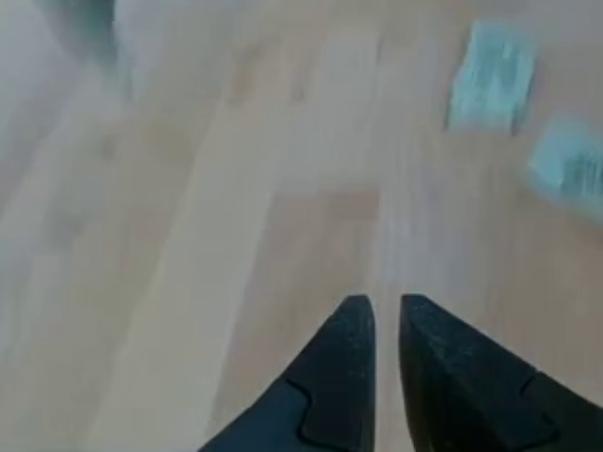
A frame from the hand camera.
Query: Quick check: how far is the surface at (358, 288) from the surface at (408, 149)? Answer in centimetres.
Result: A straight line from the surface at (358, 288) to the surface at (408, 149) would be 7.2 centimetres long.
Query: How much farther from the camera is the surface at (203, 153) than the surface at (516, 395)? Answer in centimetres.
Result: The additional distance from the camera to the surface at (203, 153), beyond the surface at (516, 395), is 24.0 centimetres.
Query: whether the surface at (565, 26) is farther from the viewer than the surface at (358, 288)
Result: Yes.
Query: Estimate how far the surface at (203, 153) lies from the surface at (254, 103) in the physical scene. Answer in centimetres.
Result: A straight line from the surface at (254, 103) to the surface at (203, 153) would be 3.8 centimetres long.
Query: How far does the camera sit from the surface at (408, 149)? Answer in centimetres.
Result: Along the camera's viewing axis, the surface at (408, 149) is 28.0 centimetres out.
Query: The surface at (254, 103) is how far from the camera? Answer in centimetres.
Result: Measured from the camera, the surface at (254, 103) is 32.1 centimetres away.
